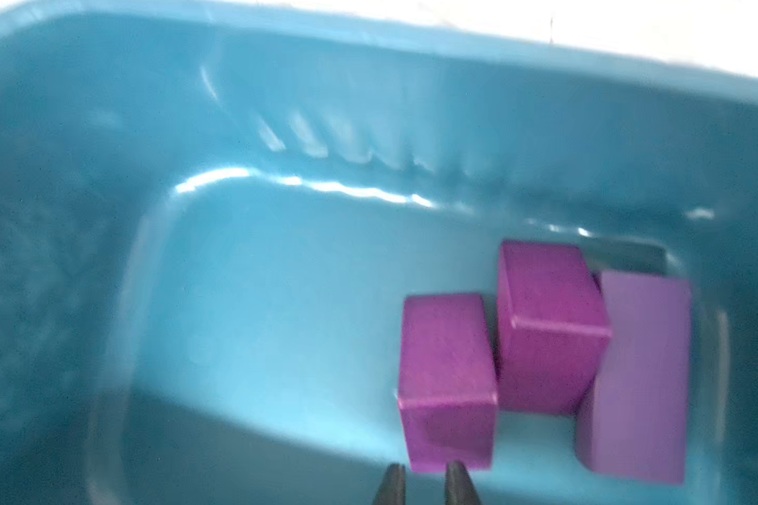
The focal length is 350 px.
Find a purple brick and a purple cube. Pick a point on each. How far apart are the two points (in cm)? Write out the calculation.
Purple brick: at (634, 410), depth ≈ 10.8 cm
Purple cube: at (449, 408), depth ≈ 10.0 cm
Gap across the image ≈ 5.8 cm
Depth gap = 10.8 - 10.0 = 0.8 cm
Distance = √(gap across the image² + depth gap²) = √(5.8² + 0.8²) = 5.9 cm
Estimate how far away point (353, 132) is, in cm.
11.0
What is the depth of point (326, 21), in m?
0.075
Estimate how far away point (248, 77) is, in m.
0.094
